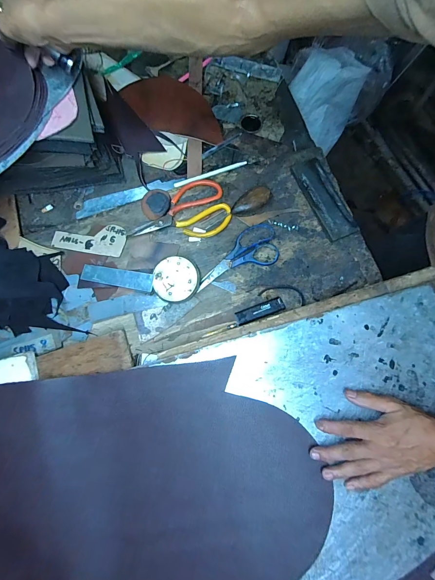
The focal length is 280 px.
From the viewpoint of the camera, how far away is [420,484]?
1.373 ft

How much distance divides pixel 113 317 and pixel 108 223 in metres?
0.167

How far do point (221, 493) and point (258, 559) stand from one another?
9.1cm

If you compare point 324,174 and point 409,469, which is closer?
point 409,469

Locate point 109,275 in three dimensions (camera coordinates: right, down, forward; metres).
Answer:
(-0.183, -0.028, 0.466)

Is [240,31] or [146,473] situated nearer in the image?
[240,31]

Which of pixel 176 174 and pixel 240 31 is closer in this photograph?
pixel 240 31

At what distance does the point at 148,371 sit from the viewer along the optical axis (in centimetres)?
43.2

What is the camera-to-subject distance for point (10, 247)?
46.6 centimetres

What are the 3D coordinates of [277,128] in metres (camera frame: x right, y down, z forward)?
(0.116, -0.317, 0.532)

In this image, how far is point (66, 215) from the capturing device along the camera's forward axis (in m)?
0.507

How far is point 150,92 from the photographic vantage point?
527 mm

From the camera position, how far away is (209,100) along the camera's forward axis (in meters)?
0.545

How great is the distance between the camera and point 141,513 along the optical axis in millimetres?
411

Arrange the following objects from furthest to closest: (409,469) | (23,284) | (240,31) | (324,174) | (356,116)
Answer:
(356,116) > (324,174) > (23,284) > (409,469) > (240,31)

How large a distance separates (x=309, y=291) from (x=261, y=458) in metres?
0.261

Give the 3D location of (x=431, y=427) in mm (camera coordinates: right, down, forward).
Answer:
(271, 172, 384)

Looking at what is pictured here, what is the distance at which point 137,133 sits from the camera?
511mm

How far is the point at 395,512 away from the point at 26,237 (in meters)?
0.702

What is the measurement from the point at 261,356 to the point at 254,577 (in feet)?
0.938

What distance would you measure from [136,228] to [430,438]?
51.4 cm

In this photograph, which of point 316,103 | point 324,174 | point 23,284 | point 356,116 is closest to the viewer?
point 23,284

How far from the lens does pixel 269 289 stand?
47.7cm
